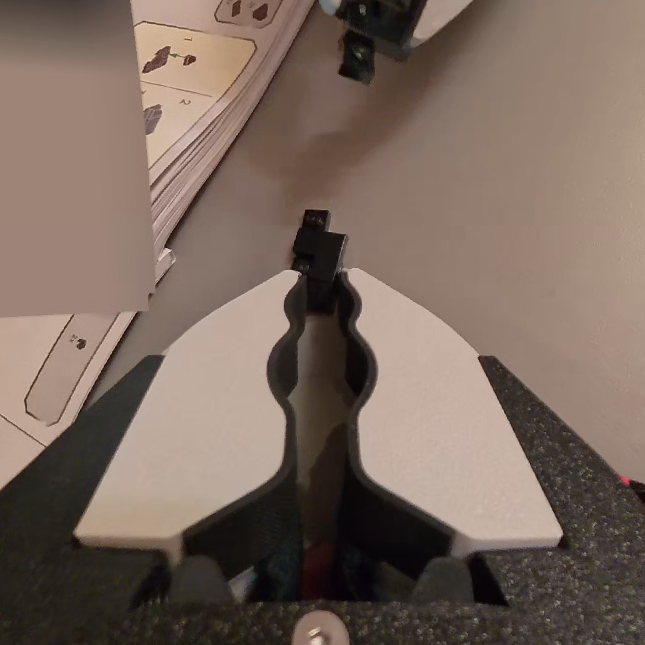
**Camera-to-open instruction booklet at x=208, y=12 range?**
18.6cm

**Camera-to-surface at x=415, y=370 range?**
9.2cm

**Camera-to-surface at x=283, y=352 range?**
9.8cm

